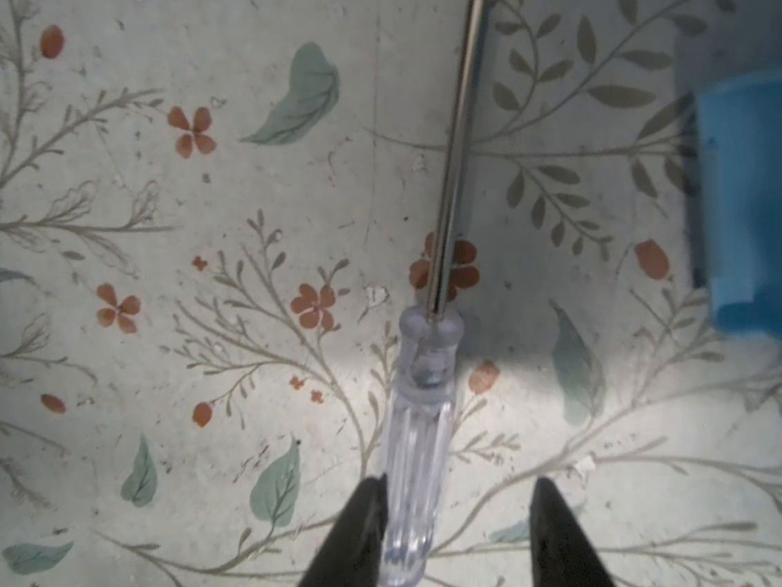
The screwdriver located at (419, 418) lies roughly 2.8cm from the fingertips.
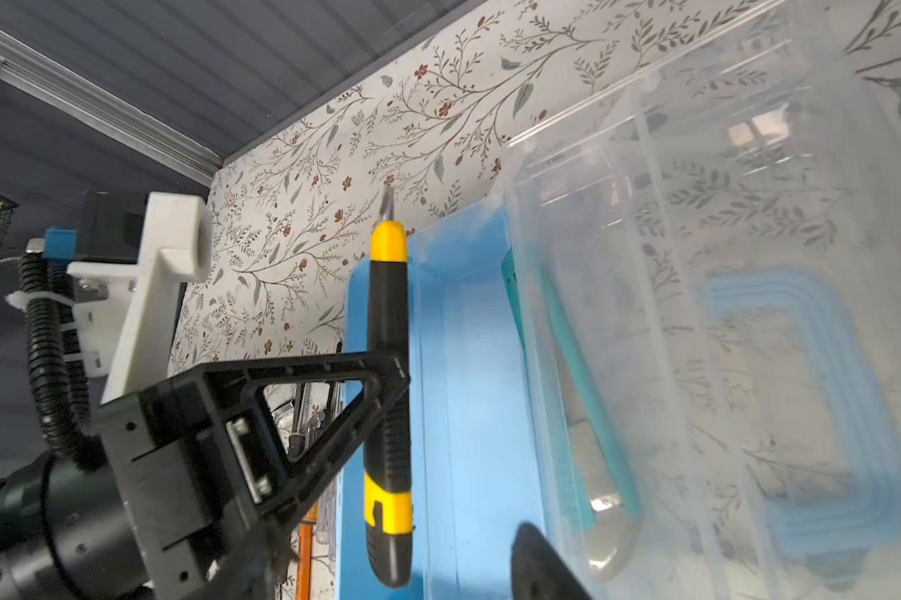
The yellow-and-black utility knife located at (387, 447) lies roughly 8.5cm from the fingertips.
